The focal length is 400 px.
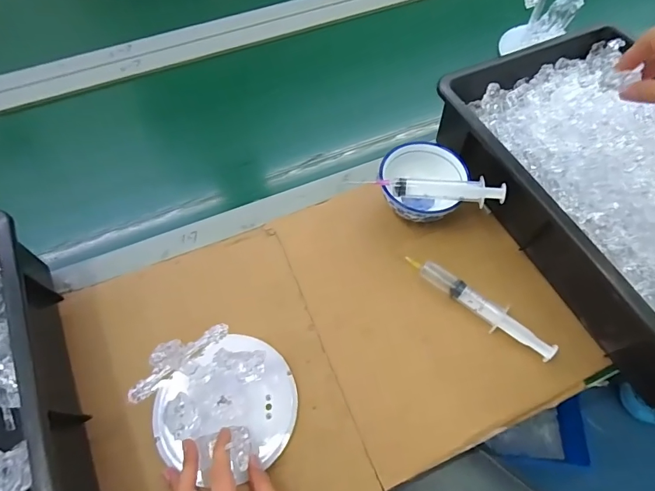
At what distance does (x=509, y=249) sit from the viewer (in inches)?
18.17

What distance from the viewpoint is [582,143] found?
396 millimetres

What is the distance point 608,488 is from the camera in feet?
3.565

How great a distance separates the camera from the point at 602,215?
0.398 meters

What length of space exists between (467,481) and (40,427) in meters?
0.406

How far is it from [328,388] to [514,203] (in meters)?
0.279

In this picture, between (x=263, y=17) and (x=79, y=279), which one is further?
(x=263, y=17)

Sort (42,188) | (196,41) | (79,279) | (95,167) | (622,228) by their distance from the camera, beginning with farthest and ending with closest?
(95,167) → (42,188) → (196,41) → (79,279) → (622,228)

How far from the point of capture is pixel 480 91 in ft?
1.663

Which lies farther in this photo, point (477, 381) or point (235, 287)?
point (235, 287)

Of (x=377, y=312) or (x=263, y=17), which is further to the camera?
(x=263, y=17)

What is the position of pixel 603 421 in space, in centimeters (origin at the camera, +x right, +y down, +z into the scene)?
(75.8, 48.4, 110.7)

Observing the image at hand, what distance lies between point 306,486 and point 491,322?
234 millimetres

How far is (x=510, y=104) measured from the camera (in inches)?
19.83

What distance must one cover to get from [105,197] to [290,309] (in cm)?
100.1

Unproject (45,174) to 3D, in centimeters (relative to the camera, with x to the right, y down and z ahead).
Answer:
(-74.5, -18.7, 106.3)

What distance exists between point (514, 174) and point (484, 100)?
14.7 centimetres

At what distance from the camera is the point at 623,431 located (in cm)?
109.5

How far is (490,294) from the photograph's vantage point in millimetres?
434

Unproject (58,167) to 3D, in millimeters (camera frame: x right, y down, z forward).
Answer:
(-730, -211, 1093)

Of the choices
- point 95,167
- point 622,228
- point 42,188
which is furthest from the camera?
point 95,167

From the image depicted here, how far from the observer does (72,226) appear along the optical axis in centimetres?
111.9

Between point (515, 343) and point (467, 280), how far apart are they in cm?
7.9
